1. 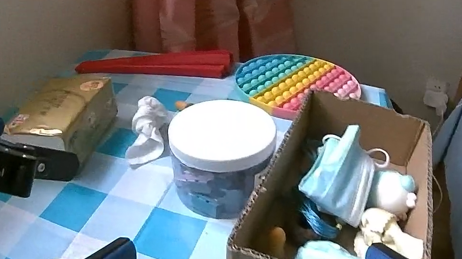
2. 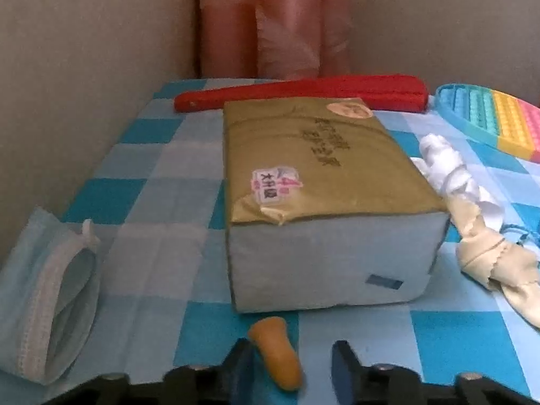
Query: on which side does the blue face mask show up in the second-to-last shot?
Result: right
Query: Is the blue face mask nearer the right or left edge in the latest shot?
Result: left
